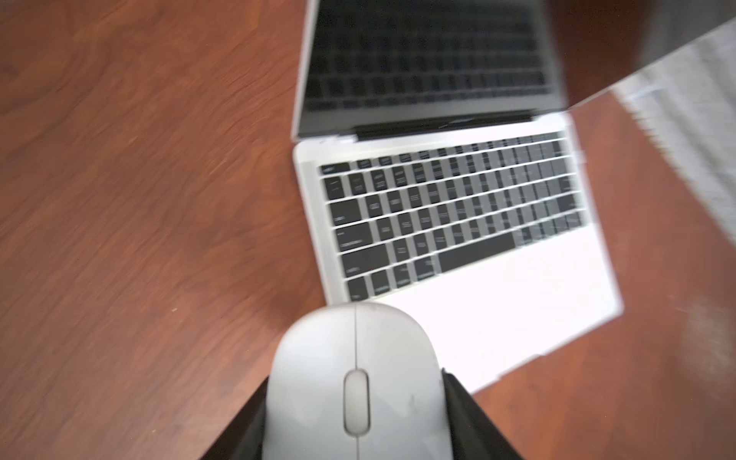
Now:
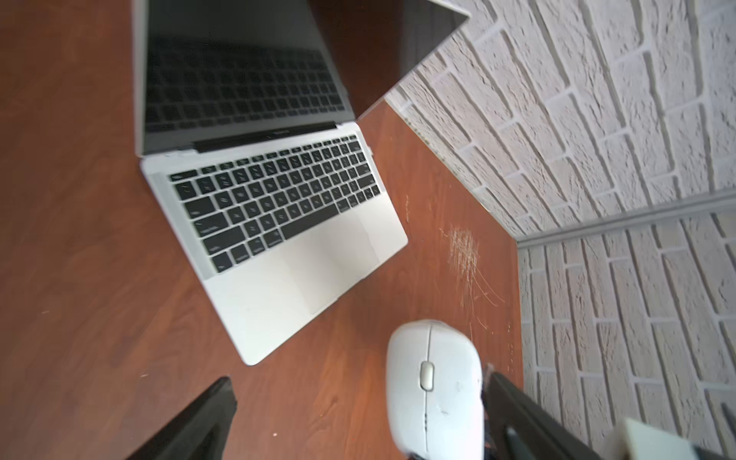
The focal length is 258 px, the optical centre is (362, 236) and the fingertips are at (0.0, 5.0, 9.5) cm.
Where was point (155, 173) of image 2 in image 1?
[306, 162]
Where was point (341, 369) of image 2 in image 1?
out of view
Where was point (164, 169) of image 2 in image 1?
[316, 158]
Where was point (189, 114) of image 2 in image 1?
[356, 90]
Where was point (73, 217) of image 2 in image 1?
[218, 204]
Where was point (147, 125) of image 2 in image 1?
[306, 102]
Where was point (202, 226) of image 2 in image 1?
[344, 238]
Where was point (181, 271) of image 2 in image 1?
[309, 291]
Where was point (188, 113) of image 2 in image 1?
[354, 89]
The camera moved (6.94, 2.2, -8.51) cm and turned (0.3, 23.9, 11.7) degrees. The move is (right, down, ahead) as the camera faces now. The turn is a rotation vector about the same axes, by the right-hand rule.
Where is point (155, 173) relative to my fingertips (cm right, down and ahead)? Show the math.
Same point in image 1: (306, 162)
Lens distortion: small
With the camera's turn undone = (306, 162) rotated by (-0.3, -23.9, -11.7) degrees = (156, 175)
Shift in y = 175 - 173 = 2 px, too small to triangulate
Estimated depth ≈ 24.1 cm
Right of the camera ≈ -19.3 cm
Down from the camera ≈ -5.5 cm
From the fingertips = (right, down, depth) - fingertips = (-19.3, -5.5, 24.1) - (0.0, 5.0, 9.5) = (-19.3, -10.5, 14.6) cm
Would closing now pinch that exact spot? no
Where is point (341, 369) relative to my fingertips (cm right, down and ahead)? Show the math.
Same point in image 1: out of view, so can't triangulate
Estimated depth ≈ 33.0 cm
Right of the camera ≈ -2.7 cm
Down from the camera ≈ 15.8 cm
From the fingertips = (right, down, depth) - fingertips = (-2.7, 15.8, 33.0) - (0.0, 5.0, 9.5) = (-2.7, 10.8, 23.5) cm
Would closing now pinch that exact spot? no
